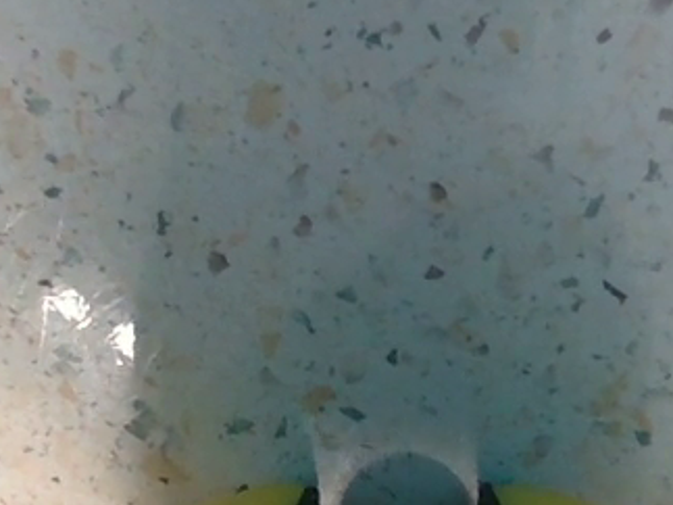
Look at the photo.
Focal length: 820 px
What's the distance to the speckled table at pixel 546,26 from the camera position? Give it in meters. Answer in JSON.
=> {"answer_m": 0.07}
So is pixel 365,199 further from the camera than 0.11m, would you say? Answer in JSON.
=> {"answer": false}
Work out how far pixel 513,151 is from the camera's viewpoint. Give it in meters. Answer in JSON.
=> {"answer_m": 0.08}
